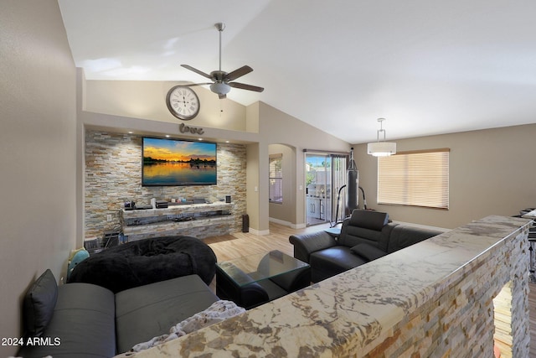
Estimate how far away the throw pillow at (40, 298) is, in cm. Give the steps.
Opposite edges: (49, 269), (31, 337)
Real span ~ 40.9 cm
Apparent span = sqrt((49 - 31)**2 + (337 - 269)**2) = 70 px
Focal length ~ 220 px
Distance from the camera = focal length * real span / apparent span = 220 * 40.9 / 70 = 128.5 cm
